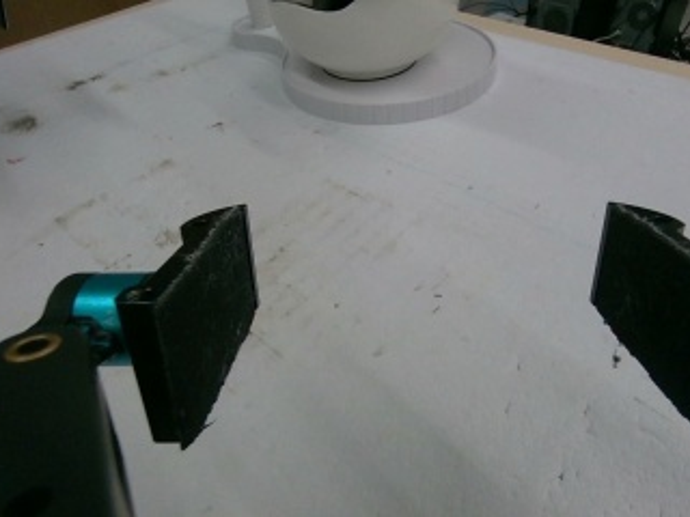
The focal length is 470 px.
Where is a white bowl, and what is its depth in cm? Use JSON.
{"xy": [367, 39], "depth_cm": 29.4}
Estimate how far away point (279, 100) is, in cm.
35.2
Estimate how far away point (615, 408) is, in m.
0.169
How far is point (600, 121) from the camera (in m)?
0.302
